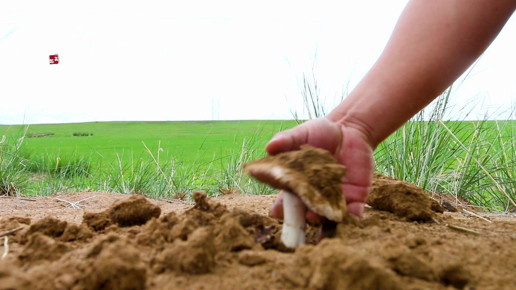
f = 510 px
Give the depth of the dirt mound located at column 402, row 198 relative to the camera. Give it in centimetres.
70.6 cm.
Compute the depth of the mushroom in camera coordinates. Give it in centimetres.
50.2 cm.
